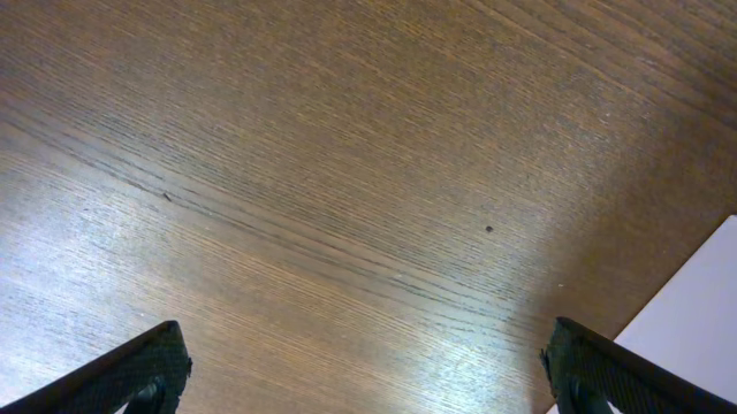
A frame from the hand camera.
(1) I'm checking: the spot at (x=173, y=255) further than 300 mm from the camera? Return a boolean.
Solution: False
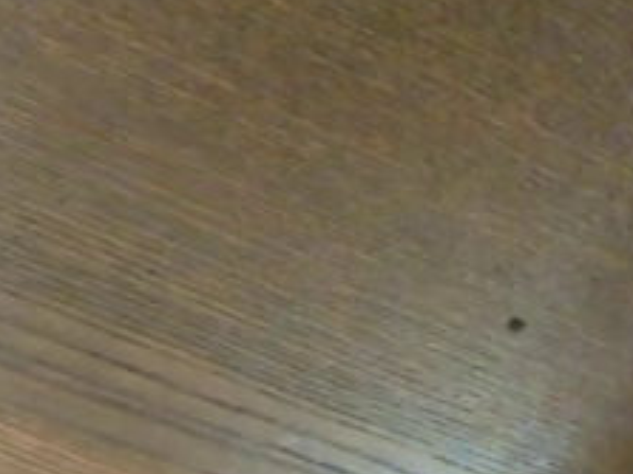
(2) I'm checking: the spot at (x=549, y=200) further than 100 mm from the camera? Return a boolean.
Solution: True
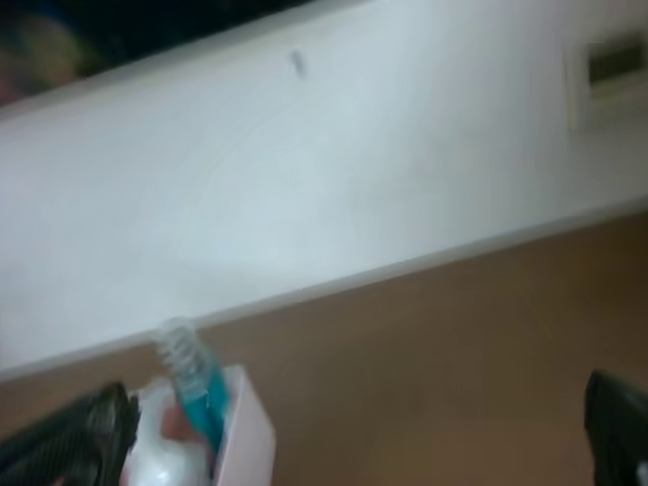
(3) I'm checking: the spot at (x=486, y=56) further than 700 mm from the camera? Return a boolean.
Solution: False
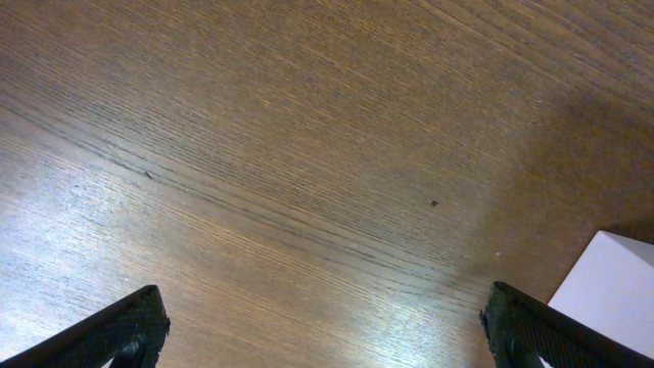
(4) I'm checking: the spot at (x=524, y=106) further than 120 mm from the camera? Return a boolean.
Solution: True
